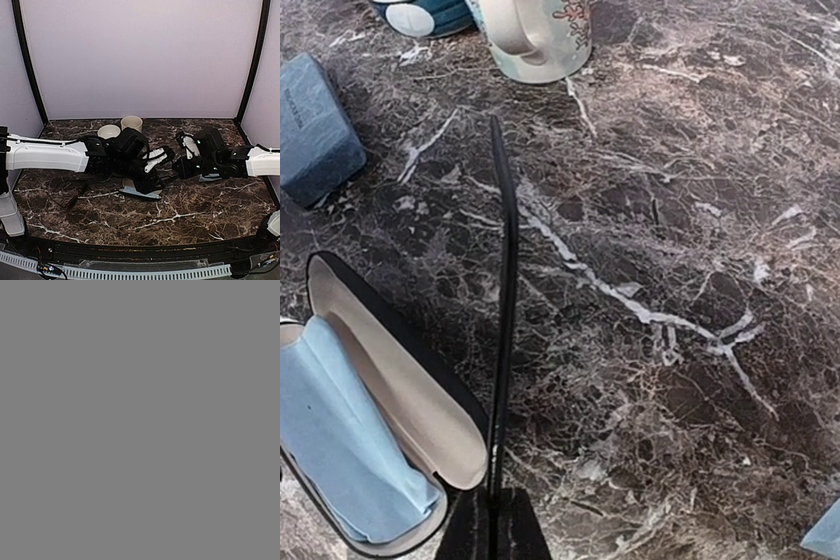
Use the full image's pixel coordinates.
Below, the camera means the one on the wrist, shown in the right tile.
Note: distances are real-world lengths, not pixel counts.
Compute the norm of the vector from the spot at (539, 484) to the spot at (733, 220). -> Approximately 7.0 in.
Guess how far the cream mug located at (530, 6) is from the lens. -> Approximately 9.2 in.
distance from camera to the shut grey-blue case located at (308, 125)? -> Approximately 11.3 in.
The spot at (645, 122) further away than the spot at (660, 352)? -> Yep.
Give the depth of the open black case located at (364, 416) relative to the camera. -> Approximately 8.6 in.
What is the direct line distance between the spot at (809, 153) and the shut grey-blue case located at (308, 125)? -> Approximately 13.8 in.
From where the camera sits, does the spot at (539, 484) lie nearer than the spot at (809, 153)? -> Yep.
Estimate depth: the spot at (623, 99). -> Approximately 11.5 in.
